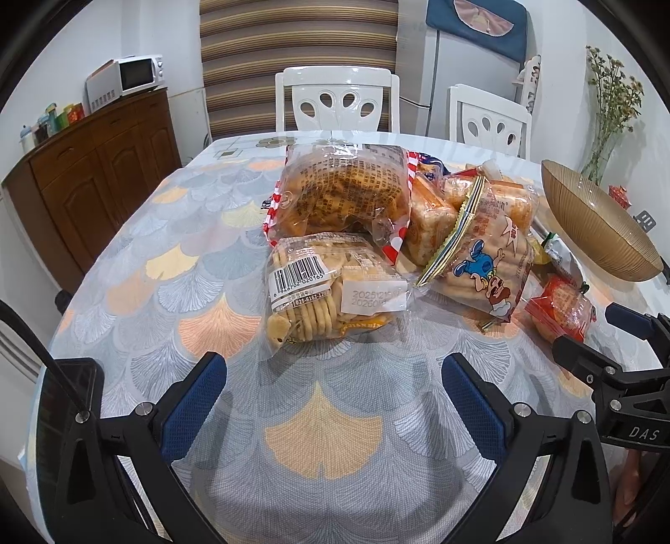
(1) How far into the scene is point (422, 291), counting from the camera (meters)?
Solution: 0.176m, roughly.
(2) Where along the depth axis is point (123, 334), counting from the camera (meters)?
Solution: 0.140m from the camera.
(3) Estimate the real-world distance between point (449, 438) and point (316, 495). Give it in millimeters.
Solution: Straight line: 71mm.
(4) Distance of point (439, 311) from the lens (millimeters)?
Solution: It's 163mm away.
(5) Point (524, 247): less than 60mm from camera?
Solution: No.
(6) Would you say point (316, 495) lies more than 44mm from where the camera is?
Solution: Yes.
